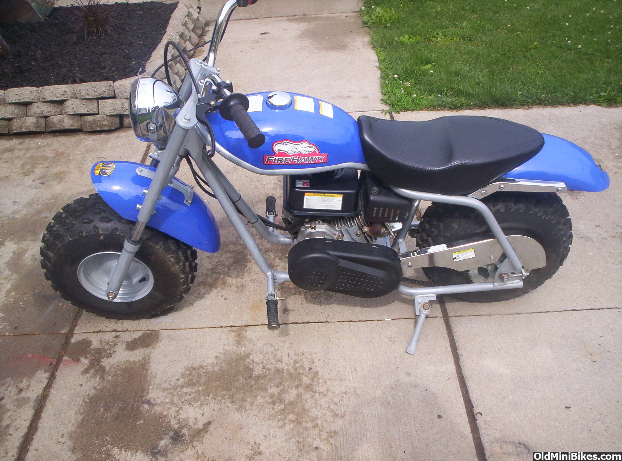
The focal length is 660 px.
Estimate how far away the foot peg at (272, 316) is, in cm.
196.6
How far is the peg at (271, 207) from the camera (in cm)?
231.6
